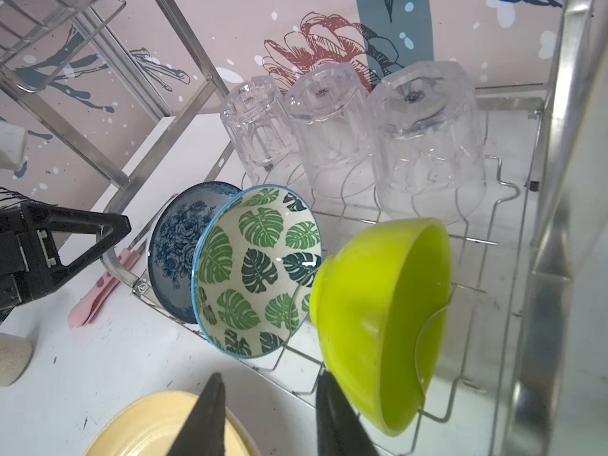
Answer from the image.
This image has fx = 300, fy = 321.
Checking: how far is the spot at pixel (424, 111) from my camera right now?
Answer:
Estimated at 203 mm.
Checking: how far is the spot at pixel (232, 408) from my camera right now?
Answer:
Estimated at 288 mm.
Checking: how far is the spot at pixel (542, 333) from my camera right now?
Answer:
Estimated at 115 mm.
Checking: how far is the spot at pixel (42, 193) from my camera right now?
Answer:
Estimated at 574 mm.
Checking: how far is the spot at pixel (455, 3) from my camera right now?
Answer:
Estimated at 356 mm.
Checking: how far is the spot at pixel (51, 332) from my camera right now?
Answer:
Estimated at 440 mm.
